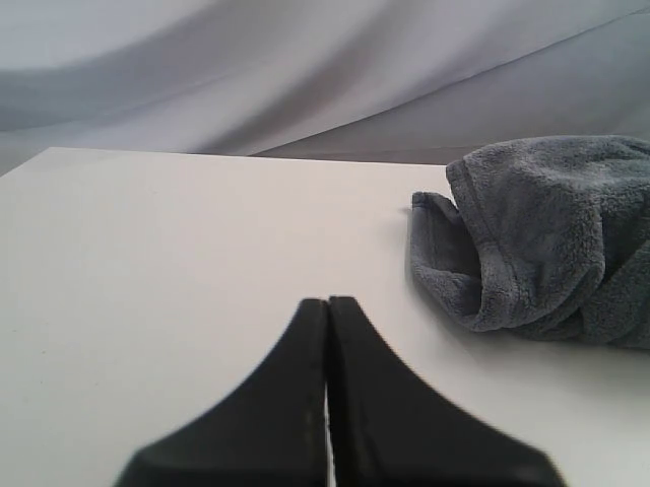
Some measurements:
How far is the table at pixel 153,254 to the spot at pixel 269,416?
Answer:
43.2 cm.
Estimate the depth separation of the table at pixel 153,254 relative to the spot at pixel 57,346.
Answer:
10.3 cm.
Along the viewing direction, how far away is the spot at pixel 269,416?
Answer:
6.7 cm.
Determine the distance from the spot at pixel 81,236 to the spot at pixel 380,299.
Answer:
30.5 cm.
